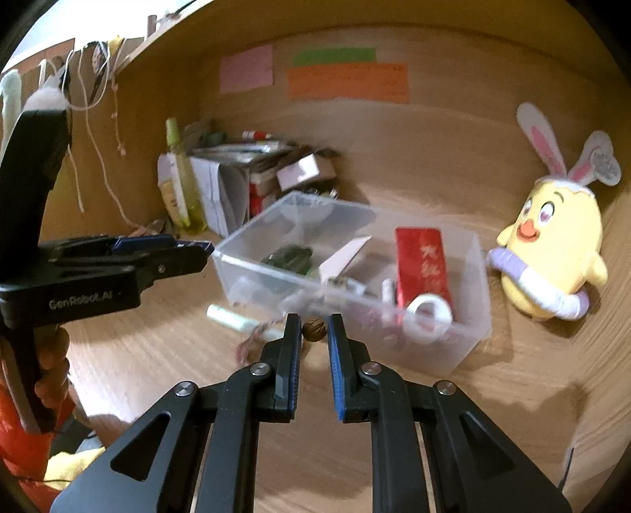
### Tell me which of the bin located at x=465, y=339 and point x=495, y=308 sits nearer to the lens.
The bin located at x=465, y=339, by the look of it.

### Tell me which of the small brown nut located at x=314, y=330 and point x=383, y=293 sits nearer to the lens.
The small brown nut located at x=314, y=330, by the look of it.

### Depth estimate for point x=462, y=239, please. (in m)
Estimated at 0.257 metres.

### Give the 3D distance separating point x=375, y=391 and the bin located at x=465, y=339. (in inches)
Around 4.9 inches.

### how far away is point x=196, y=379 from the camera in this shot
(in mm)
About 196 millimetres.

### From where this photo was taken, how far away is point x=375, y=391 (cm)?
Point x=375, y=391 sits about 6.8 centimetres away.

